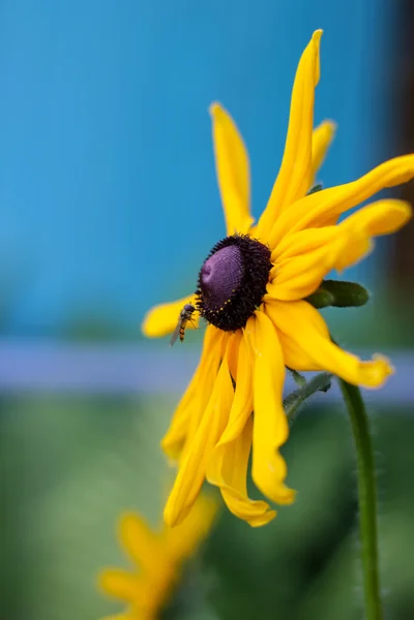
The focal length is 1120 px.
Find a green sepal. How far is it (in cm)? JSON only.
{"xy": [338, 295], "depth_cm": 18.0}
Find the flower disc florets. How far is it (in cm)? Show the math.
Pixel: (233, 281)
Opposite edges: (216, 327), (249, 237)
Span in the image = sqrt((249 - 216)^2 + (327 - 237)^2) = 96 px
Actual span ≈ 1.6 cm
Distance = focal length * actual span / span in the image = 1120 * 1.6 / 96 = 18.7 cm
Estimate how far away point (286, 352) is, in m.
0.178
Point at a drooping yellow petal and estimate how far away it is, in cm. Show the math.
Pixel: (296, 142)
Opposite edges: (265, 239), (319, 30)
Span in the image = sqrt((319 - 265)^2 + (239 - 30)^2) = 216 px
Actual span ≈ 3.6 cm
Distance = focal length * actual span / span in the image = 1120 * 3.6 / 216 = 18.7 cm
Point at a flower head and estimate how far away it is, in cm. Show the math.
Pixel: (267, 307)
Opposite edges: (176, 522), (321, 34)
Span in the image = sqrt((321 - 176)^2 + (522 - 34)^2) = 509 px
Actual span ≈ 8.3 cm
Distance = focal length * actual span / span in the image = 1120 * 8.3 / 509 = 18.3 cm
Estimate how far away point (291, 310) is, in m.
0.180
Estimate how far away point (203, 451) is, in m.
0.185
